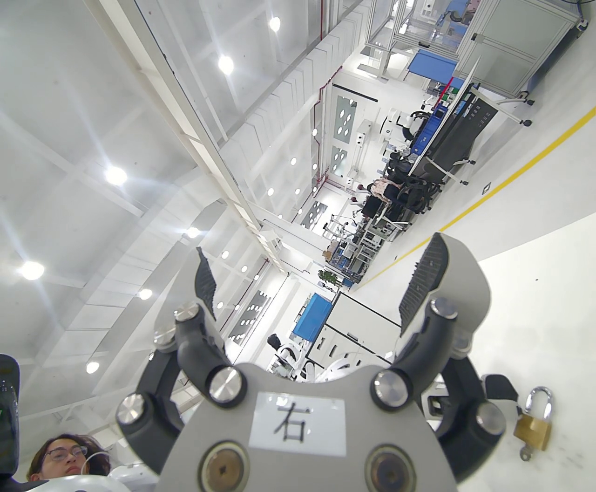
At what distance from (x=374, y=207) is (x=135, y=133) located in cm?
427.1

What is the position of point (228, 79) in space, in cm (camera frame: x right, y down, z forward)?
(-101.1, -216.8, 307.4)

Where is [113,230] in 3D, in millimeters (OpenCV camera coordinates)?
(-2484, -25, 2831)

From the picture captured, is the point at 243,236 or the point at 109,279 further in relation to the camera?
the point at 243,236

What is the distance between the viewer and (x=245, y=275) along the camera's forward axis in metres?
6.17

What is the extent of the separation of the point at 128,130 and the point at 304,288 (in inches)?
197.69

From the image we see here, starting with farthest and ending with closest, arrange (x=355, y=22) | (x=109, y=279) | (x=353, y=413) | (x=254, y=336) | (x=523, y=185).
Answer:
1. (x=254, y=336)
2. (x=355, y=22)
3. (x=109, y=279)
4. (x=523, y=185)
5. (x=353, y=413)

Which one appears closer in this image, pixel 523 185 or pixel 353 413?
pixel 353 413

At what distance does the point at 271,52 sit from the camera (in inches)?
135.95

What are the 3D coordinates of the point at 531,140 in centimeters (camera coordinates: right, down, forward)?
(189.0, -74.8, 169.3)

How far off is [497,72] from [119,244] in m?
4.93

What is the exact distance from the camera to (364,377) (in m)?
0.06

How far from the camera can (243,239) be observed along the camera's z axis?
538.3 cm

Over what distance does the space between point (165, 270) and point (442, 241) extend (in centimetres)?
413.2

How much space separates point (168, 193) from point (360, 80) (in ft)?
15.34

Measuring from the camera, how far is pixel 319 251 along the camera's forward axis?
17.541ft

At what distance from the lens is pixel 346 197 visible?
19.799ft

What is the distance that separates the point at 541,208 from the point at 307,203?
5233mm

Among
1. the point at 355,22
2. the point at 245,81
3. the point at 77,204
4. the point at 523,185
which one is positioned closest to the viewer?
the point at 523,185

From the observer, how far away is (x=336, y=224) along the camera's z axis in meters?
5.89

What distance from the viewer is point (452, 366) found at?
0.243ft

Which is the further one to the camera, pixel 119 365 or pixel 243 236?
pixel 243 236

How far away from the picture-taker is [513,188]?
170.8cm
